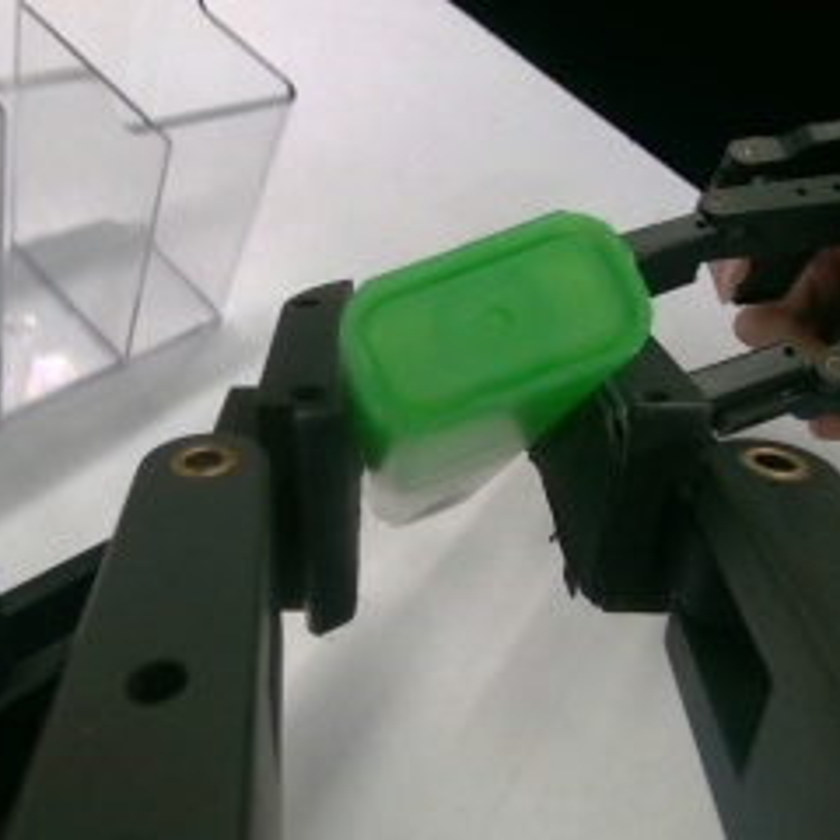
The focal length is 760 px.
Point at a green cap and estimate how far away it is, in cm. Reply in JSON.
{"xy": [484, 334], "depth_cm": 7.9}
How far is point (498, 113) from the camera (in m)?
0.454
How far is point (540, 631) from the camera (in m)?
0.231
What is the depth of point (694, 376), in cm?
18.4
